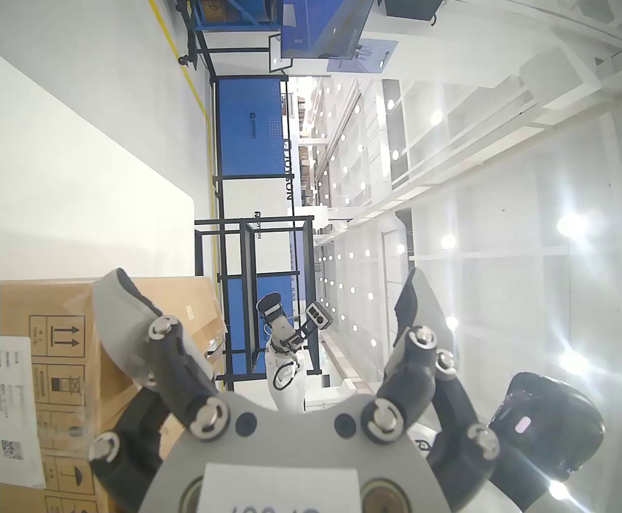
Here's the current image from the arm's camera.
What's the z-distance of the spot at pixel (337, 290) from the camera in cm? Roughly is fine. Spell it out.
Answer: seven hundred sixty-two centimetres
closer one? the spot at pixel (390, 251) / the spot at pixel (228, 106)
Answer: the spot at pixel (228, 106)
Need the farther of the spot at pixel (461, 169) and the spot at pixel (326, 253) from the camera.
Answer: the spot at pixel (326, 253)
The spot at pixel (276, 110) closer than 700 centimetres to the lens?
Answer: yes
The spot at pixel (326, 253) from the spot at pixel (228, 106), distance in cm? Roughly is fine. Spell it out.
Answer: five hundred sixteen centimetres
What's the 3D distance the spot at pixel (337, 290) to the spot at pixel (390, 251) in cm? Roughly is fine. Spell it out.
Answer: two hundred twenty-four centimetres
